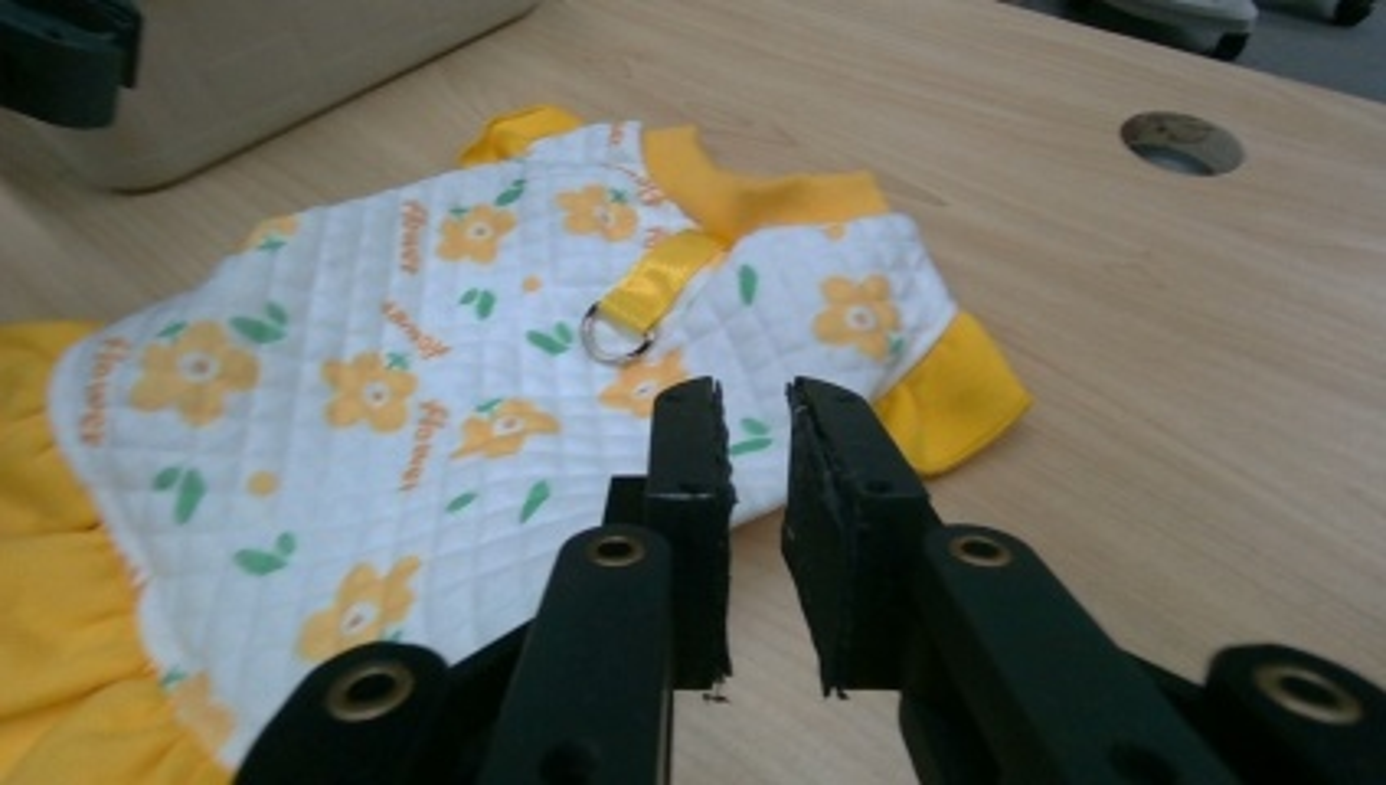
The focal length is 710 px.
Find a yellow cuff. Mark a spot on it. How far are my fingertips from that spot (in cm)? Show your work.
Where the fingertips would meet: pixel (748, 433), depth ≈ 11.2 cm
Yellow cuff: pixel (949, 407), depth ≈ 20.8 cm
Ahead = object depth − fingertip depth = 20.8 − 11.2 = 9.6 cm
Right of the fingertips ≈ 6.7 cm
Down from the fingertips ≈ -0.2 cm
Total distance = √(ahead² + right² + down²) = √(9.6² + 6.7² + (-0.2)²) = 11.7 cm
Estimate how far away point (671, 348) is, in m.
0.23
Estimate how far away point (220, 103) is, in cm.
30.0
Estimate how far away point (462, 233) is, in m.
0.26
